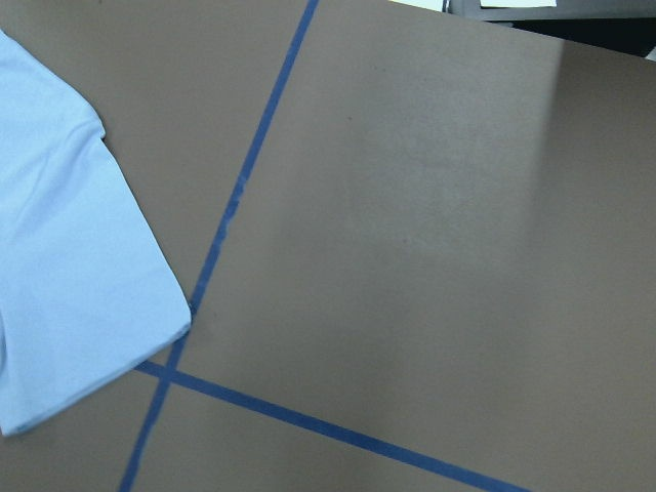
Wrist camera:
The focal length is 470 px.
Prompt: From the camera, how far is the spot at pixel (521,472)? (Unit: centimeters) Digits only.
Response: 35.6

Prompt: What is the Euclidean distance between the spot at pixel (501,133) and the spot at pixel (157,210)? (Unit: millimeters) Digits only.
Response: 320

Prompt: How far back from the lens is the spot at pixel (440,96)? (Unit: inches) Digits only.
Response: 17.5

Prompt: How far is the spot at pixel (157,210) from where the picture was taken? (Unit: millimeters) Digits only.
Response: 429

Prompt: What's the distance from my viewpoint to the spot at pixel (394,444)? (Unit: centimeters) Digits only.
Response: 36.6

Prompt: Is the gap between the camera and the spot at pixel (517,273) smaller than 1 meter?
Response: yes

